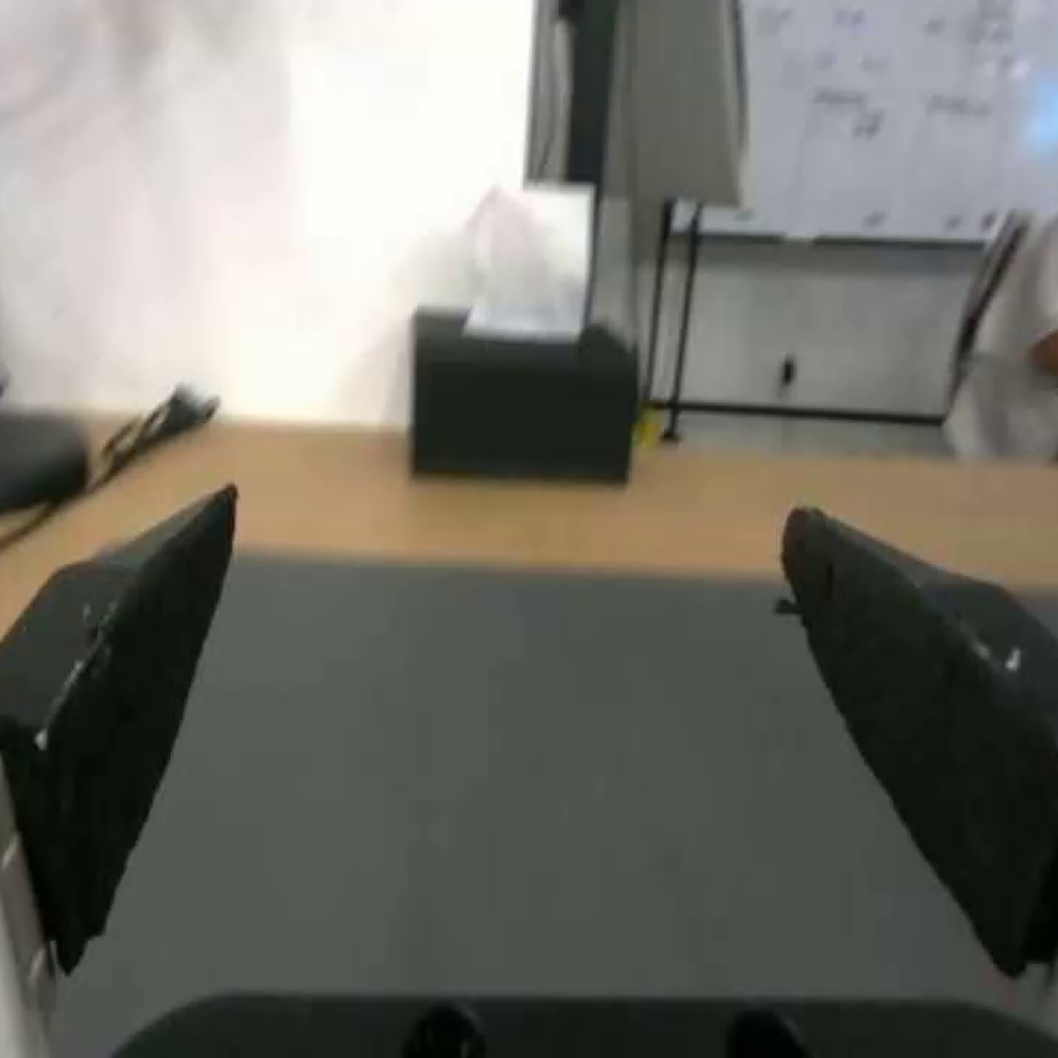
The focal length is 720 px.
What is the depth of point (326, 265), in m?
0.706
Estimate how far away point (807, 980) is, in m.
0.269
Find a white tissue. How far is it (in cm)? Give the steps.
Pixel: (534, 229)
Edge pixels: (474, 258), (590, 265)
Apparent size = √((590 - 474)² + (265 - 258)²) = 116 px
Actual size ≈ 10.4 cm
Distance from the camera = focal length · actual size / apparent size = 720 · 10.4 / 116 = 64.6 cm
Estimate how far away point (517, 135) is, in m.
0.682
